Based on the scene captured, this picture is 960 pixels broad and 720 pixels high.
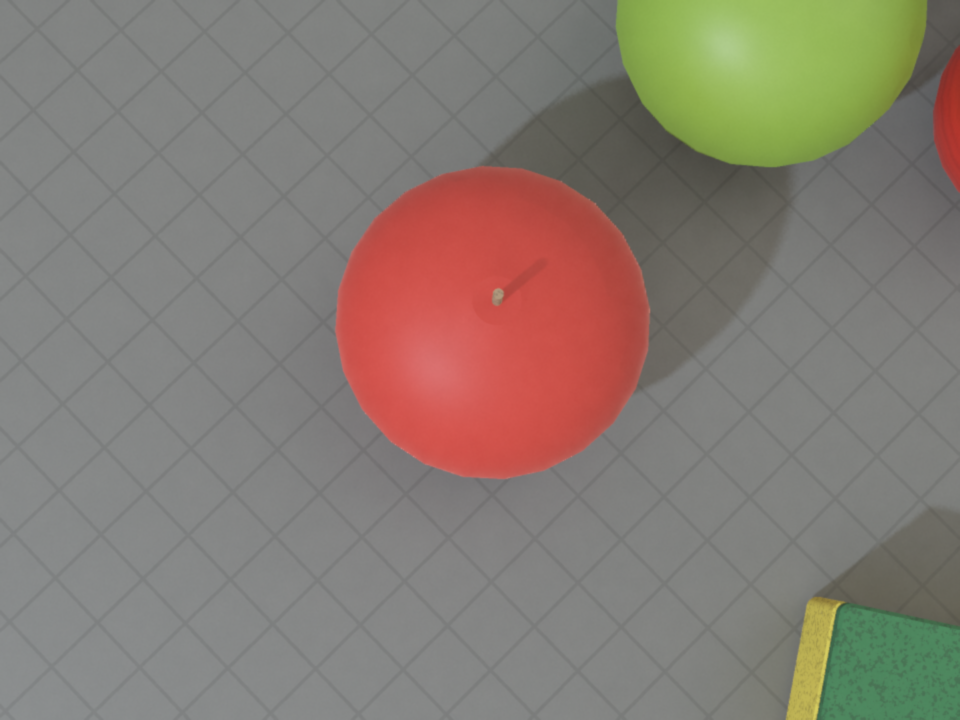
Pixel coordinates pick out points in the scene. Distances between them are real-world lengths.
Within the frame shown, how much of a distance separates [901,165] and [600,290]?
13.0 cm

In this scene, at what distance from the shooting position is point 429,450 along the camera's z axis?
0.36 m

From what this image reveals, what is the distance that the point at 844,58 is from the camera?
0.36 metres

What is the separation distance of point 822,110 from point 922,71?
82 millimetres

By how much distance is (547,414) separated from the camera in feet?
1.16

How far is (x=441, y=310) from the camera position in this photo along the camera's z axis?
1.139 feet

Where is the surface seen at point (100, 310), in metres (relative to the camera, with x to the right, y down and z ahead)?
(-0.111, -0.014, 0.421)

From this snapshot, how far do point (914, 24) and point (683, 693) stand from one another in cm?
19.4

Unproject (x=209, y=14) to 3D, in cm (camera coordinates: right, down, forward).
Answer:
(-8.1, -10.3, 43.2)

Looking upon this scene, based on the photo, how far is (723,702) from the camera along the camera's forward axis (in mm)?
412

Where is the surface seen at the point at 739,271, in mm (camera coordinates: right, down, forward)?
(77, -26, 426)

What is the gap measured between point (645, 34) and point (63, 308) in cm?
18.4

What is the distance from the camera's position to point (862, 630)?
1.236 feet

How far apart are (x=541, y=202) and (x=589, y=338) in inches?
1.43

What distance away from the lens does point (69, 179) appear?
0.42 m

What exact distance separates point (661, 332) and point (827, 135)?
0.08 meters

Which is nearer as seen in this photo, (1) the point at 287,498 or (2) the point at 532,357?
(2) the point at 532,357

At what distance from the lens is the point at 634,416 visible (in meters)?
0.42

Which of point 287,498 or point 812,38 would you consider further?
point 287,498

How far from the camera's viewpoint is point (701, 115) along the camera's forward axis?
37.7 cm
